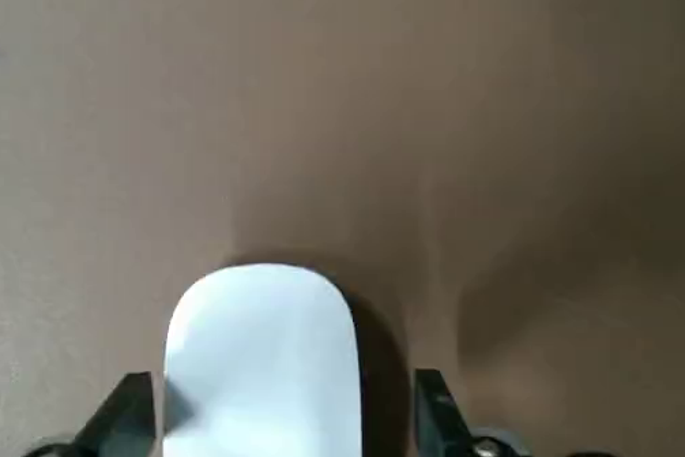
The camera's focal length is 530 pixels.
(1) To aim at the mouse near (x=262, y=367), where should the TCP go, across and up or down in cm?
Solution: 0.7 cm to the left, 0.7 cm up
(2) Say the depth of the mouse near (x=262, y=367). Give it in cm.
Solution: 14.9 cm
